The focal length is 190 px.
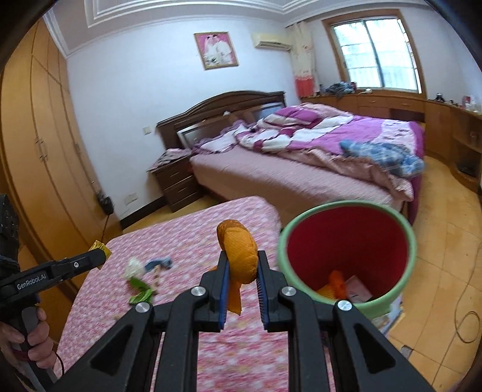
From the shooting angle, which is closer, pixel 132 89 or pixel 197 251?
pixel 197 251

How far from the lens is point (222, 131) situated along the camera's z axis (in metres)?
2.172

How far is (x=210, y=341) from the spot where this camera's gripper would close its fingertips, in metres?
0.172

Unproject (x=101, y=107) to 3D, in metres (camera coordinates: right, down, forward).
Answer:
(-1.601, -1.156, 1.409)

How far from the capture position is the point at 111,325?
0.244 metres

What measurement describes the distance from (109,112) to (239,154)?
5.342 ft

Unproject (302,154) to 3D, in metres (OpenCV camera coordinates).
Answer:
(0.323, -0.292, 0.912)

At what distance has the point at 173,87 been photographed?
181.1 cm

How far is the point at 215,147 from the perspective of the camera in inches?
74.42

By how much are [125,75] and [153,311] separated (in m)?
2.500

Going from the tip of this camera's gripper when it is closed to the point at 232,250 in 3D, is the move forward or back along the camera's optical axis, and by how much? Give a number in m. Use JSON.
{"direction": "back", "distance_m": 0.020}

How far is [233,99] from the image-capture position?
2242mm

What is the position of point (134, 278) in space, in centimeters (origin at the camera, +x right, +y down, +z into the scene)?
(-21.5, 13.8, 31.0)

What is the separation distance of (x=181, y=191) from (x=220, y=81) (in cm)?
161.7

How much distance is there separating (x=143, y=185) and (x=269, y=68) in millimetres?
2680

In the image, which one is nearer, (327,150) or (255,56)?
(327,150)

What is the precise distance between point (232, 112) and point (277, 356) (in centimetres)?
258.1

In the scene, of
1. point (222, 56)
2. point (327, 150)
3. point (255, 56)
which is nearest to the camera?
point (327, 150)

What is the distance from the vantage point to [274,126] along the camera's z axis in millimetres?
1684

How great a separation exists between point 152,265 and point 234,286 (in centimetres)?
33.8

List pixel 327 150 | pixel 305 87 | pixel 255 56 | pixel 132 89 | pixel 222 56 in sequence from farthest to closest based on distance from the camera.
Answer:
pixel 305 87
pixel 255 56
pixel 222 56
pixel 132 89
pixel 327 150

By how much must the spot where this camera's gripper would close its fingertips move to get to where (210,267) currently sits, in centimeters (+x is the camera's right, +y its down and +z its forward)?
(-6.2, 7.4, 21.1)

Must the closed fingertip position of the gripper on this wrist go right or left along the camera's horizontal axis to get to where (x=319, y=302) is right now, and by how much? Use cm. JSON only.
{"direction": "right", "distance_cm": 3.5}

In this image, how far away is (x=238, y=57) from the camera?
2.082 meters

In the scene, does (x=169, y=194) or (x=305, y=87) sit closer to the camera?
(x=169, y=194)

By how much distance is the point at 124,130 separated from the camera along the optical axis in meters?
1.667

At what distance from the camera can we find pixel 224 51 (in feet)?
6.361
